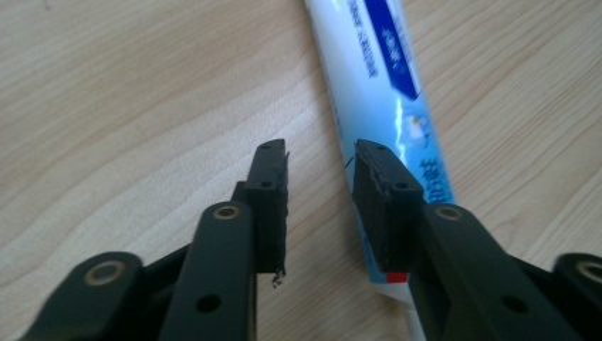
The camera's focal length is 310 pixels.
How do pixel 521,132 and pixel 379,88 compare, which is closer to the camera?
pixel 379,88

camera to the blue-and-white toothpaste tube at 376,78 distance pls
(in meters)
0.12 metres

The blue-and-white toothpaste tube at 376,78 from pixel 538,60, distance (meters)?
0.12 metres

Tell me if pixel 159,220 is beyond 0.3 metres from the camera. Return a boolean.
false

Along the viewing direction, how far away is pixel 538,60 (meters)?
0.17 metres

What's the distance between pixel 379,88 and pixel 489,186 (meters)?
0.08 metres

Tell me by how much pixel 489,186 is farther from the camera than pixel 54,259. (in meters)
0.03 metres

